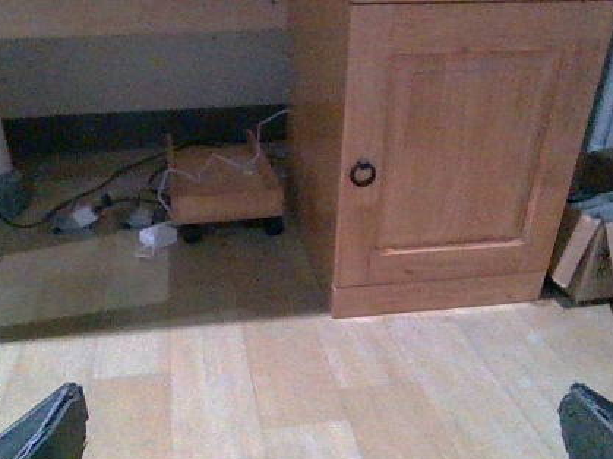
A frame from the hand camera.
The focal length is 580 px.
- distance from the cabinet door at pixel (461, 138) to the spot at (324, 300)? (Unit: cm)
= 37.8
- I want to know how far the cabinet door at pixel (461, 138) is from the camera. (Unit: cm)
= 97.0
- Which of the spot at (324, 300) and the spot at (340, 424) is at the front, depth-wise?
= spot at (340, 424)
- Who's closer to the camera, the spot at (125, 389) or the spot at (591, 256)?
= spot at (125, 389)
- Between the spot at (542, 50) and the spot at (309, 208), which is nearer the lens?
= spot at (542, 50)
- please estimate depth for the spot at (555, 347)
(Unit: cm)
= 98.2
